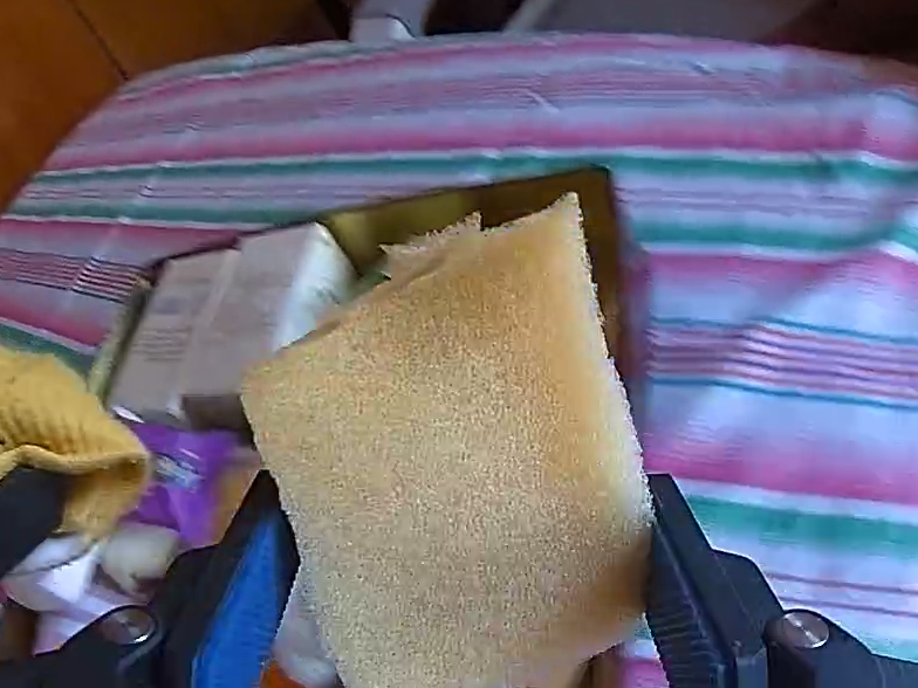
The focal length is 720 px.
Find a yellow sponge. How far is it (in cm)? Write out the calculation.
Position in the image: (453, 449)
Opposite edges: (287, 513), (634, 427)
Size in pixels = √((634 − 287)² + (513 − 427)²) = 357 px
Actual size ≈ 5.6 cm
Depth = focal length × actual size ÷ size in pixels = 720 × 5.6 ÷ 357 = 11.3 cm
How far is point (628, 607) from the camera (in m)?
0.10
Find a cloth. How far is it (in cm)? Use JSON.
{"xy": [9, 427], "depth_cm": 15.4}
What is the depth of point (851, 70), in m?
0.37
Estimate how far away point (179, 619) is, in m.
0.08
